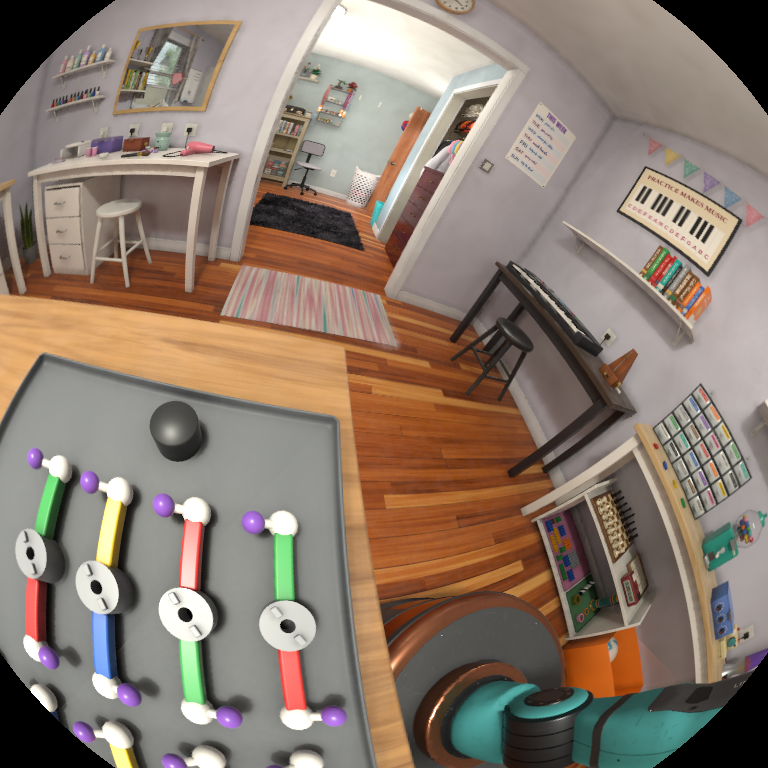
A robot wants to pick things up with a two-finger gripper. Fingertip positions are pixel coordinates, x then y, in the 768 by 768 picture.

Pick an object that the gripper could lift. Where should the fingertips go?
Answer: [[9, 557], [82, 538]]

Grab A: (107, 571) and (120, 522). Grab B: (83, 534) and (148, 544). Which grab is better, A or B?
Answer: B

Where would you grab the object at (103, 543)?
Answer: [[92, 541], [136, 551]]

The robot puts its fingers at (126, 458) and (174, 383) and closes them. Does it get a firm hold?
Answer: No

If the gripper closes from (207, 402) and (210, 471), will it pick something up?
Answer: No

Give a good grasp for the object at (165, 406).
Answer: [[143, 448], [212, 423]]

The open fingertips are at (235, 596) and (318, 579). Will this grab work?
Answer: Yes

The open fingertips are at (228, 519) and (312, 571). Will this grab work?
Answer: Yes

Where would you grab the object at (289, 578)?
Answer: [[253, 582], [310, 576]]

